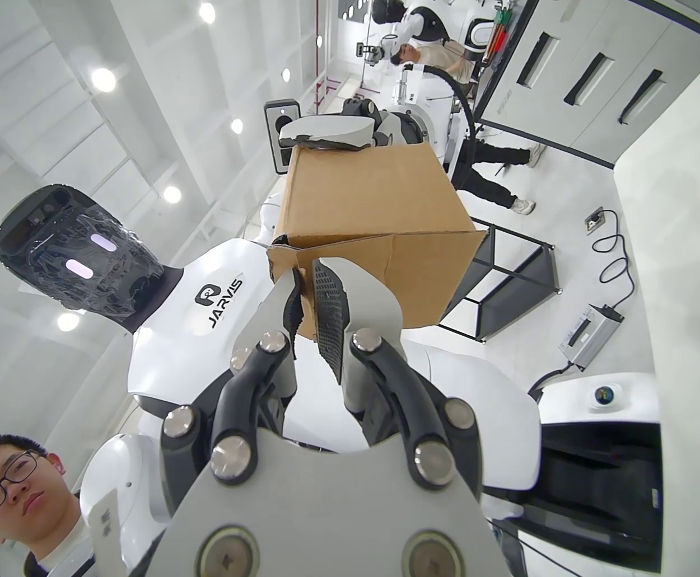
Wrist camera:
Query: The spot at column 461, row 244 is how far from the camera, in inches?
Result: The spot at column 461, row 244 sits 5.8in from the camera.
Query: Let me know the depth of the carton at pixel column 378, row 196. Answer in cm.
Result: The estimated depth of the carton at pixel column 378, row 196 from the camera is 16.2cm.
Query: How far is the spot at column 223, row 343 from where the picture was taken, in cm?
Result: Along the camera's viewing axis, the spot at column 223, row 343 is 32.6cm out.
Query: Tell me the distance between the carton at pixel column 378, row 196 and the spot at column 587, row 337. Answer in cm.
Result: The distance of the carton at pixel column 378, row 196 from the spot at column 587, row 337 is about 141.5cm.
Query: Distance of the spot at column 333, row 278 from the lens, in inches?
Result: The distance from the camera to the spot at column 333, row 278 is 4.2in.
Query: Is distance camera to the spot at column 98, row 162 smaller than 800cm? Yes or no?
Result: yes
